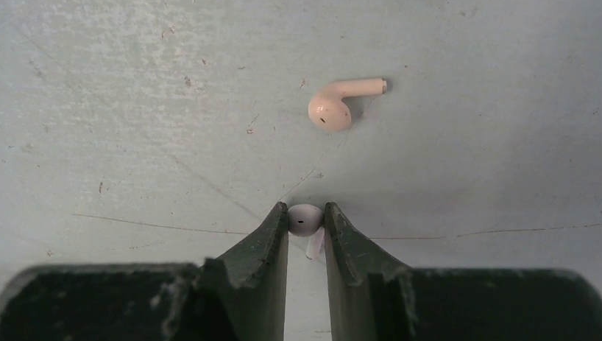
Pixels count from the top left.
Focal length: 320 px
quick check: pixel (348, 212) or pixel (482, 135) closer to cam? Pixel (482, 135), by the look of it.
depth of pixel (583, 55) 4.4in from the camera.
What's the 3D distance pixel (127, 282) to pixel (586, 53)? That's roughly 6.1in.
